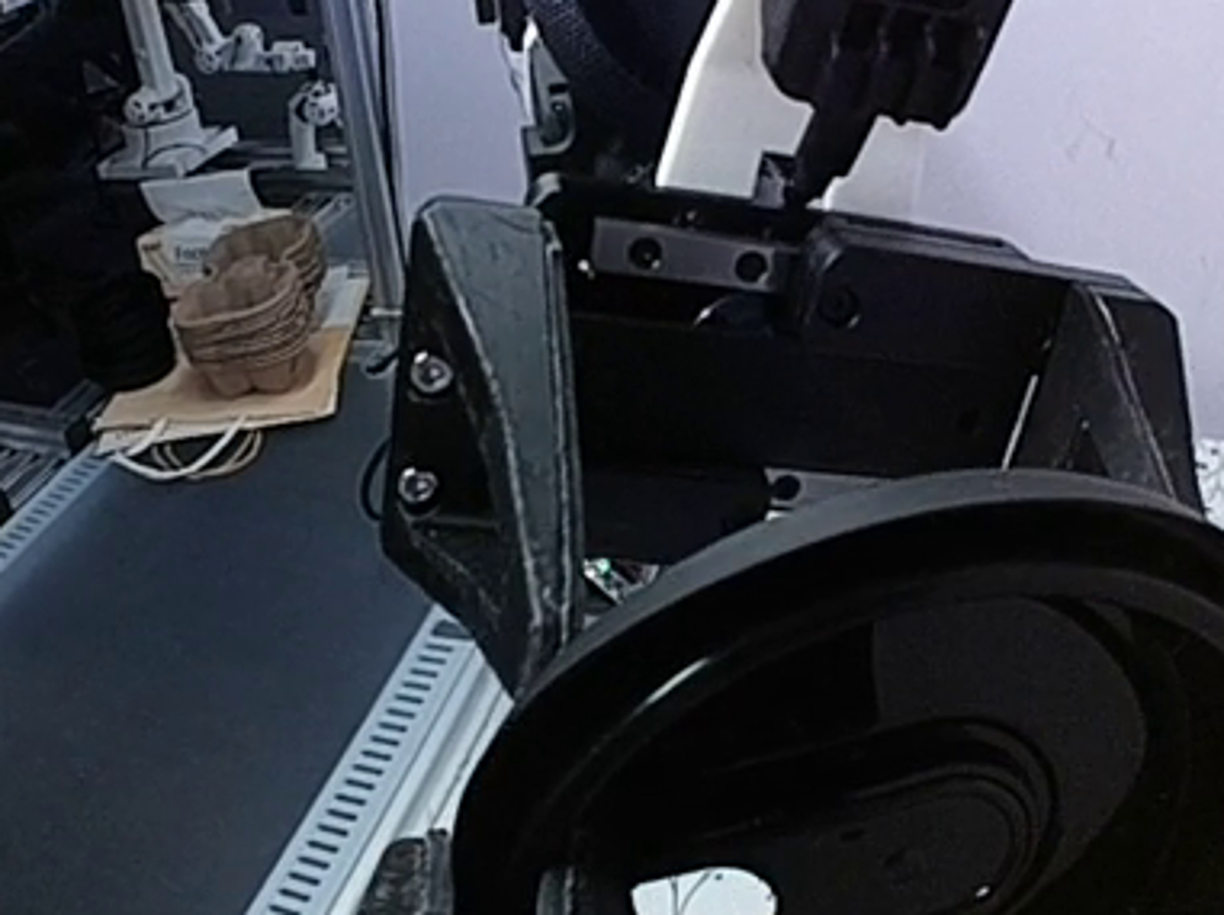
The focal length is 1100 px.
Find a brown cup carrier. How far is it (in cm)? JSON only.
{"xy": [242, 325], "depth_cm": 87.4}
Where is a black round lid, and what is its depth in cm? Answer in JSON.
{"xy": [1023, 730], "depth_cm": 9.1}
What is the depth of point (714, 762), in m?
0.094
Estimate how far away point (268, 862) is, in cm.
51.5
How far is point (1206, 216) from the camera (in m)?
0.688
